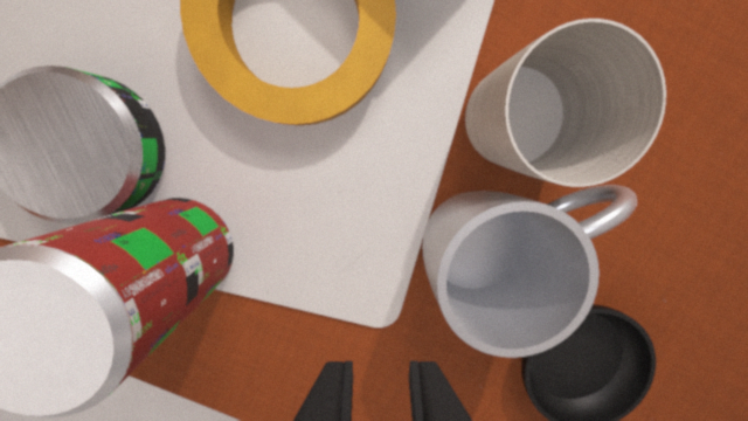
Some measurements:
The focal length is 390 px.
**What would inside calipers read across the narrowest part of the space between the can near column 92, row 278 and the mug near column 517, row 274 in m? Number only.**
0.118

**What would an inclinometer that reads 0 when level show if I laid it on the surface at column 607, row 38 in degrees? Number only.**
88

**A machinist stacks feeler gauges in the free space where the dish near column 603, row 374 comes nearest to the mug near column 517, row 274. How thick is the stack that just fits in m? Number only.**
0.034

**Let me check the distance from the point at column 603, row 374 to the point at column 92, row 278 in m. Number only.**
0.314

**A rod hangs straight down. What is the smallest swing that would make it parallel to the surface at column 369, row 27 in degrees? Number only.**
90

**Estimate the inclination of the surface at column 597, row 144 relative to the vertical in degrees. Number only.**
3

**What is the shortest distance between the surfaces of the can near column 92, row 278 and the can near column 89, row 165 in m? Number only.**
0.004

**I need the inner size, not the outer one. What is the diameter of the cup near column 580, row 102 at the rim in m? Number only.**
0.067

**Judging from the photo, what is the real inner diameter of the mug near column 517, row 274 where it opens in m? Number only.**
0.069

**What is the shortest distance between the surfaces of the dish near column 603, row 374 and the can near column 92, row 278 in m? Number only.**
0.202

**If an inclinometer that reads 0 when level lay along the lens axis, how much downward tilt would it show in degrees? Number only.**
80

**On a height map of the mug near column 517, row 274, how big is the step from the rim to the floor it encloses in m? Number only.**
0.070

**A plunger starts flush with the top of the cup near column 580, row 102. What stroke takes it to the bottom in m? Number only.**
0.077

